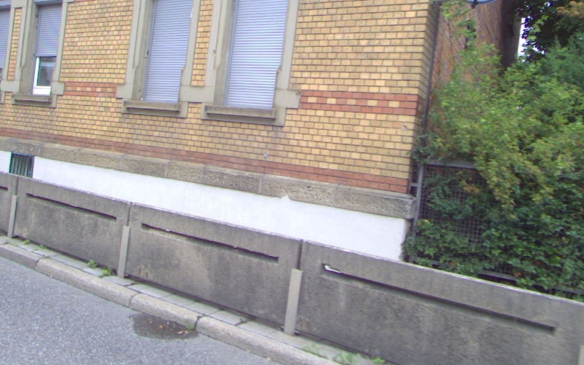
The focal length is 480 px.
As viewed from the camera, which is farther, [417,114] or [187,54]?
[187,54]

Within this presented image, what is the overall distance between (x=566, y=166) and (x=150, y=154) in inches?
217

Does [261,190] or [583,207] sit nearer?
[583,207]

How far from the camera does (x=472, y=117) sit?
5736 millimetres

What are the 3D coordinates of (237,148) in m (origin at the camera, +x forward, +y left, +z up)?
(6.62, 0.75, 0.44)

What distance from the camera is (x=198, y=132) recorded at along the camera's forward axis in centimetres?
694

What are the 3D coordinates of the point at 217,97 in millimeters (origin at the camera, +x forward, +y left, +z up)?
(6878, 1071, 1186)

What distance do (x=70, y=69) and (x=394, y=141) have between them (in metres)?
6.05

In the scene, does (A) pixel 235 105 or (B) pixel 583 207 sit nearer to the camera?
(B) pixel 583 207

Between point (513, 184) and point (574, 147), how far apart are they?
0.63 metres

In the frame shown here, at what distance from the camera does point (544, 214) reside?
490 centimetres

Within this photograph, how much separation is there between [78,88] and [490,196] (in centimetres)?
682

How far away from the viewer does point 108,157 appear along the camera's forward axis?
7.71 meters

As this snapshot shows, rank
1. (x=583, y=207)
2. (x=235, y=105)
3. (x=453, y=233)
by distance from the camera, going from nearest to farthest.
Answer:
(x=583, y=207) < (x=453, y=233) < (x=235, y=105)

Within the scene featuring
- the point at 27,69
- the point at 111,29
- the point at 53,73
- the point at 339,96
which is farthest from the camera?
the point at 53,73

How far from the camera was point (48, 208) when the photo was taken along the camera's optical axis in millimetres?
5848

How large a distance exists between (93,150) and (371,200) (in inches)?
194

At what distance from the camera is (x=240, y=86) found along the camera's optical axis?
6.87 metres

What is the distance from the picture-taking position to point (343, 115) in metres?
5.88

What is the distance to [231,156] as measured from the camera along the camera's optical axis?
6676 mm

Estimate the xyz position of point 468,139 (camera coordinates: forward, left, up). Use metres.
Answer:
(5.00, -1.79, 0.43)

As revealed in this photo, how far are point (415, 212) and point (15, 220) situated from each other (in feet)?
16.6

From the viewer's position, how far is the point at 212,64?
22.5 feet
